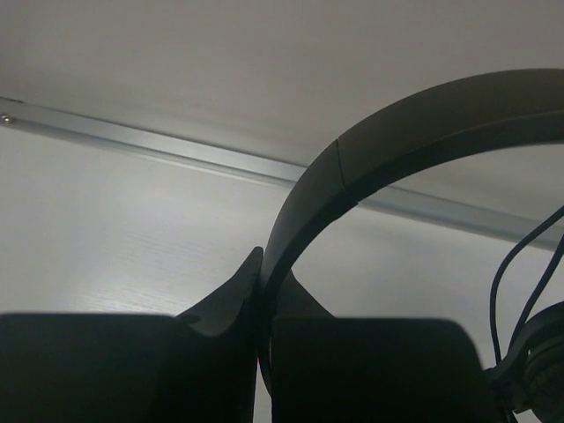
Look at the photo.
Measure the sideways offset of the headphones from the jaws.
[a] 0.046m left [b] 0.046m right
b
